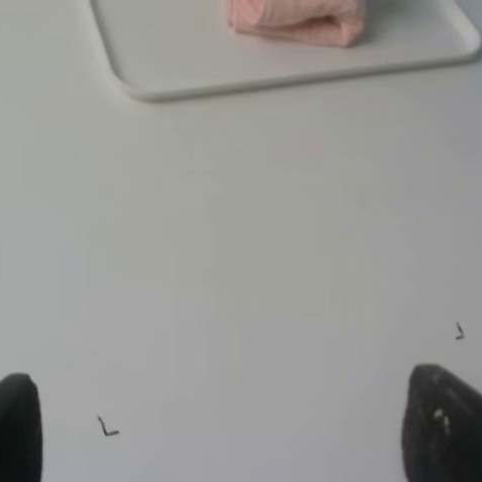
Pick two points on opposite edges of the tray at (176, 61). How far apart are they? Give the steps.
Real size ≈ 37.8 cm
Edges: (106, 50), (480, 50)
Size in the image = 480 − 106 = 374 px
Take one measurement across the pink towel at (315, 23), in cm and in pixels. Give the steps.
Real size ≈ 12.9 cm
Edges: (228, 23), (365, 23)
Size in the image = 365 − 228 = 137 px
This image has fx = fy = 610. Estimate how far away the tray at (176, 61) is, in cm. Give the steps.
Depth = focal length × real size ÷ size in the image = 610 × 37.8 ÷ 374 = 61.7 cm
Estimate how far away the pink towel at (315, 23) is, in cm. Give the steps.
Depth = focal length × real size ÷ size in the image = 610 × 12.9 ÷ 137 = 57.4 cm
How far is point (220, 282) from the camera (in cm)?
43.2
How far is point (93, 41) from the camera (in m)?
0.56
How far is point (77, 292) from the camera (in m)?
0.41
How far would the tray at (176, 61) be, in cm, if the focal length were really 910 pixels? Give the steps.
Depth = focal length × real size ÷ size in the image = 910 × 37.8 ÷ 374 = 92.0 cm
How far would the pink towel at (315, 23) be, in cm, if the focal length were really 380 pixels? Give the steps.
Depth = focal length × real size ÷ size in the image = 380 × 12.9 ÷ 137 = 35.8 cm
